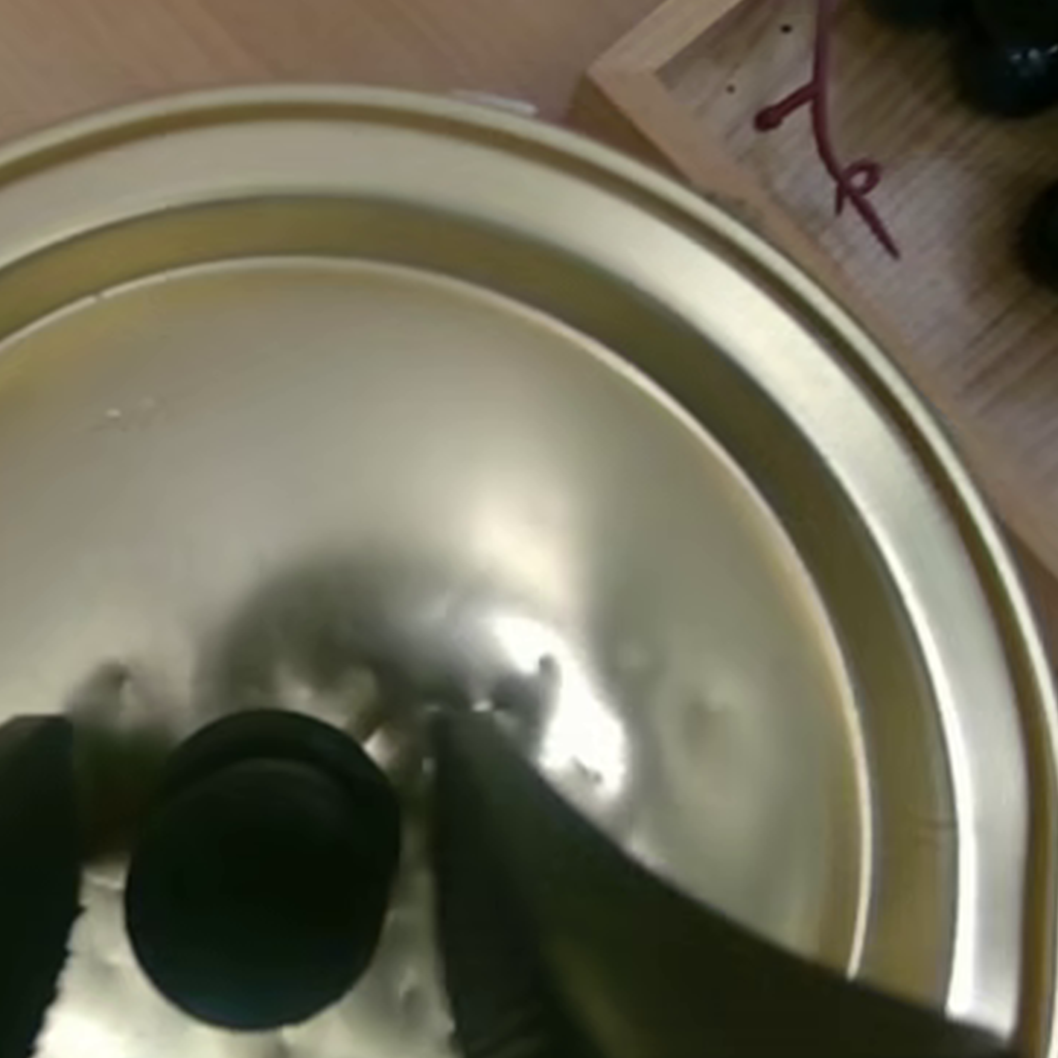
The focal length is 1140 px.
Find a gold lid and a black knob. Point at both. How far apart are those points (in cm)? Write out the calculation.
Gold lid: pixel (298, 450), depth ~ 13.6 cm
Black knob: pixel (260, 867), depth ~ 10.3 cm
Gap in the image plane ~ 3.9 cm
Depth gap = 13.6 - 10.3 = 3.3 cm
Straight-line distance = sqrt(gap in the image plane**2 + depth gap**2) = sqrt(3.9**2 + 3.3**2) = 5.1 cm
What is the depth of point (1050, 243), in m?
0.183
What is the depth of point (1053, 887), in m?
0.122
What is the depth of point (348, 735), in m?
0.125
